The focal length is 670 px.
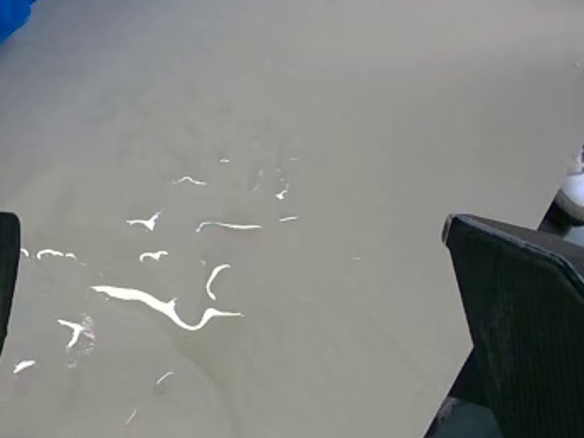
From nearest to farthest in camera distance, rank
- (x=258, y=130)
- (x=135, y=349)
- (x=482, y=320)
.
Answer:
(x=482, y=320), (x=135, y=349), (x=258, y=130)

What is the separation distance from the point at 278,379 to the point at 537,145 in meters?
0.12

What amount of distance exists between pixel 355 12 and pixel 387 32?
1.3 centimetres

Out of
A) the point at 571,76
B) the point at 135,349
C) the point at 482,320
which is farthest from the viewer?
the point at 571,76

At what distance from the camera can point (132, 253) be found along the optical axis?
0.16 metres

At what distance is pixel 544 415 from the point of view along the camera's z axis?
7.6 centimetres

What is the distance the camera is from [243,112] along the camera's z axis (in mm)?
191

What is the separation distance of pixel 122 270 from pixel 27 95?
0.06 meters

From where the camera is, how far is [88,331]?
0.14 metres

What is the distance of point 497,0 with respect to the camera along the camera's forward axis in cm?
26.0

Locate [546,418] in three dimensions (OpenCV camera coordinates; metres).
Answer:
(0.028, 0.022, 0.076)

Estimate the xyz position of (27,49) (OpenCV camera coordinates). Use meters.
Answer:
(-0.074, -0.048, 0.178)

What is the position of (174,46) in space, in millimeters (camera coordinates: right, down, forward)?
(-36, -52, 196)

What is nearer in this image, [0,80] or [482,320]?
[482,320]

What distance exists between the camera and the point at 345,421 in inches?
5.93

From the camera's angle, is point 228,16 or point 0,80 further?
point 228,16

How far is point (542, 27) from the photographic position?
259 millimetres

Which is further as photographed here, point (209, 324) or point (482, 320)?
point (209, 324)

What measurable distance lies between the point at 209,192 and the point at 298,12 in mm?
82

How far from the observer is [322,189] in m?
0.18

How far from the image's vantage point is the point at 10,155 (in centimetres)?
15.9

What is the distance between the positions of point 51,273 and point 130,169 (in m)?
0.04
